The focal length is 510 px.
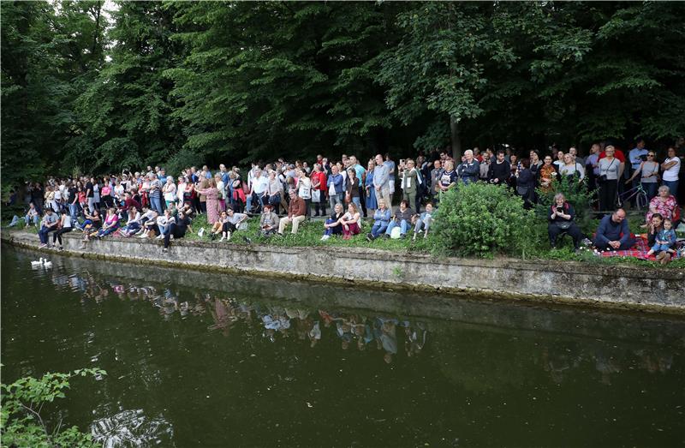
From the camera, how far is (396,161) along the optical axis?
1739cm

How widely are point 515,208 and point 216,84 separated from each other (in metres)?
12.0

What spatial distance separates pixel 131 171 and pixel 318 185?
1458 centimetres

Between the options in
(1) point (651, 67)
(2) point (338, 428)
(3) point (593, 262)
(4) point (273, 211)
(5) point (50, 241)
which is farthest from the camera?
(5) point (50, 241)

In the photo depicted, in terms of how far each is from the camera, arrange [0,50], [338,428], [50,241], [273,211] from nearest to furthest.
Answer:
[338,428]
[273,211]
[50,241]
[0,50]

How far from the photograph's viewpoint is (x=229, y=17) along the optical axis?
16.4 metres

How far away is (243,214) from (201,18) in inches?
267

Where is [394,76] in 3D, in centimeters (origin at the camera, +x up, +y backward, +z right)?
(369, -1285, 130)

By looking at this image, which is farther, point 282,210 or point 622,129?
point 282,210

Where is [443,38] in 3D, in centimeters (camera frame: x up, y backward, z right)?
(414, -1142, 226)

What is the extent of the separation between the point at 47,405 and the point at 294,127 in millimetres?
11439

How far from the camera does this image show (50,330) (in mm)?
9539

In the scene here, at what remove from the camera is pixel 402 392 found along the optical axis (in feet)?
20.3

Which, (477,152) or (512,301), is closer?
(512,301)

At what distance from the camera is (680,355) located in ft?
21.7

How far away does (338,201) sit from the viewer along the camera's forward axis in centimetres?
1332

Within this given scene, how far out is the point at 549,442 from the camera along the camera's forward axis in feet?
16.4

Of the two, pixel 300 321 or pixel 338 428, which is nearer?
pixel 338 428

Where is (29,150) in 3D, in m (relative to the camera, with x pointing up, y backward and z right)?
(3.57, -24.86, -15.16)

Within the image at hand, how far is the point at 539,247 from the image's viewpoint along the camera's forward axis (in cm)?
991

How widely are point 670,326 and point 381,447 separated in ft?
17.0

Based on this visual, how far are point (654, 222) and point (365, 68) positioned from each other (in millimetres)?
8736

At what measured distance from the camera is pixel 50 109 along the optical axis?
26250 mm
